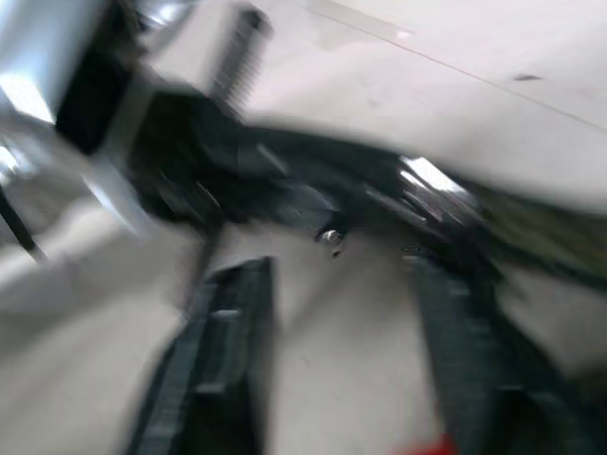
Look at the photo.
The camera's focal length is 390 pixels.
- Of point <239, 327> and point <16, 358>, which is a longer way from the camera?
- point <16, 358>
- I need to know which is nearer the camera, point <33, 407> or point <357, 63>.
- point <33, 407>
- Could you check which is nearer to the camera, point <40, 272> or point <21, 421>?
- point <21, 421>
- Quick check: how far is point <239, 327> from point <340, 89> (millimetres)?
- approximately 263 millimetres
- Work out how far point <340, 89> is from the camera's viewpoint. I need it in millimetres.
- approximately 296 millimetres
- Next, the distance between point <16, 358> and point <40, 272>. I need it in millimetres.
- approximately 62 millimetres
